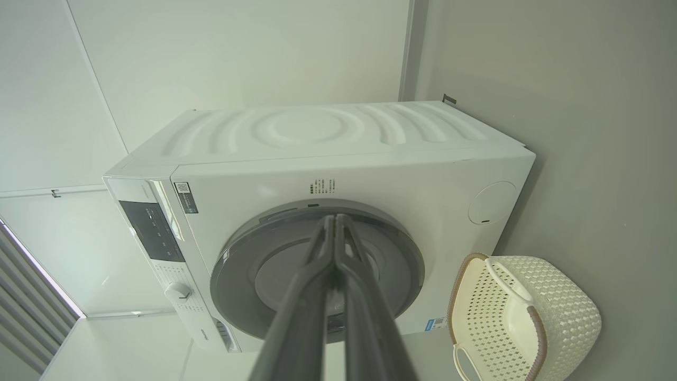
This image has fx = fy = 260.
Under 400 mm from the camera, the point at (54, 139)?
No.
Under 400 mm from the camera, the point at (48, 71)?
No.
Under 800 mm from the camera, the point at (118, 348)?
No.
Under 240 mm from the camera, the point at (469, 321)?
No.
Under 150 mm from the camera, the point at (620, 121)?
No.
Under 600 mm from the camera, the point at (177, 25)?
No.
